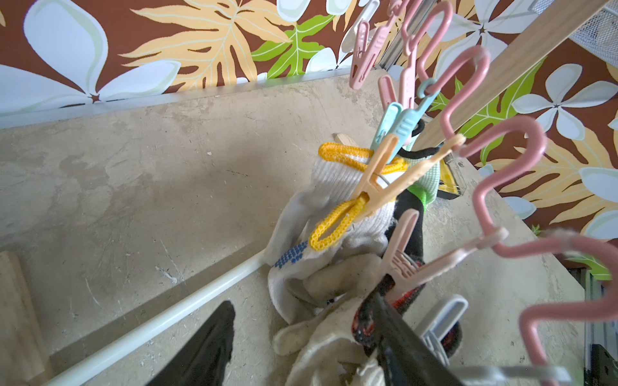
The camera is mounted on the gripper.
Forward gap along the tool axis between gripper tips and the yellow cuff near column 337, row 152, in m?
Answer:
0.090 meters.
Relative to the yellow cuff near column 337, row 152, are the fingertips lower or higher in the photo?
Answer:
Lower.
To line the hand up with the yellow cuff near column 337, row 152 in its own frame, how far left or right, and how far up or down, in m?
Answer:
Right 0.022 meters, then up 0.039 meters.
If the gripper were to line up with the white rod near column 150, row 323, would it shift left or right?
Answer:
Left.
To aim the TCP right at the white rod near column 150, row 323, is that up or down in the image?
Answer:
Down.
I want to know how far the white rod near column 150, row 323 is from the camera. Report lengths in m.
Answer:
0.193 meters.
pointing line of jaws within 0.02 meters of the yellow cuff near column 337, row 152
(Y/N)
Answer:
N.
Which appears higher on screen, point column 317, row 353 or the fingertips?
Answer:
The fingertips.
